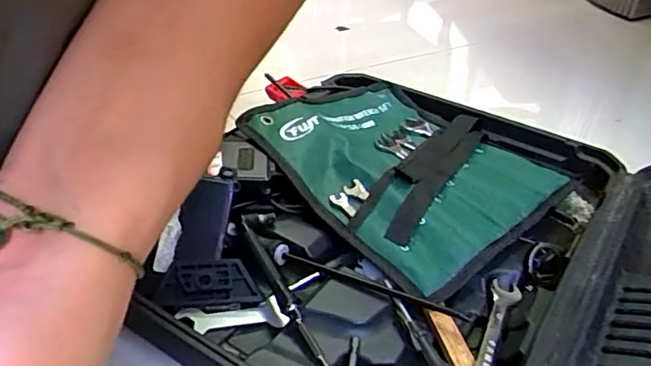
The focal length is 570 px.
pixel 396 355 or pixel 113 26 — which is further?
pixel 396 355

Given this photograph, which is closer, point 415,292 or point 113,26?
point 113,26

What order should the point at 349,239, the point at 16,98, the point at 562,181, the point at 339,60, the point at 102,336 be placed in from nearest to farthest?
the point at 102,336 → the point at 16,98 → the point at 349,239 → the point at 562,181 → the point at 339,60

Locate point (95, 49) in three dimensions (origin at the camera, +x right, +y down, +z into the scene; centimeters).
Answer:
(-8.1, -4.7, 20.3)

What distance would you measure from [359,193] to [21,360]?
35.4 cm

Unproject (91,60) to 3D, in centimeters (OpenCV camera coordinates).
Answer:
(-8.2, -4.3, 20.2)

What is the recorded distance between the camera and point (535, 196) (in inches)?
19.53

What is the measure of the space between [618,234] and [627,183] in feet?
0.299

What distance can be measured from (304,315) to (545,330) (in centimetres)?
16.1

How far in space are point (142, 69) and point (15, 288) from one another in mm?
83

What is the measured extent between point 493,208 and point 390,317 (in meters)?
0.138

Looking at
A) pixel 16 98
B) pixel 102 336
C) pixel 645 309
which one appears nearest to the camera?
pixel 102 336

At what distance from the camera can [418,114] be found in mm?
626

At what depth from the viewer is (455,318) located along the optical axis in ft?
1.314

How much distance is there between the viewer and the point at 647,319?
383mm

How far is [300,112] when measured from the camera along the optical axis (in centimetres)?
55.6

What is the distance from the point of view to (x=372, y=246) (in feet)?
1.474

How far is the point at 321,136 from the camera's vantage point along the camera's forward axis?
0.517 m

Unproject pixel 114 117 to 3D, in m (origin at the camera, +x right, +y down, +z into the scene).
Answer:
(-0.069, -0.021, 0.188)

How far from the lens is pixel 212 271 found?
1.403 ft

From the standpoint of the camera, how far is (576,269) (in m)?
0.428

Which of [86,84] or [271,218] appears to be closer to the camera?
[86,84]

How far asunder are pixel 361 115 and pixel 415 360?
28.2 centimetres
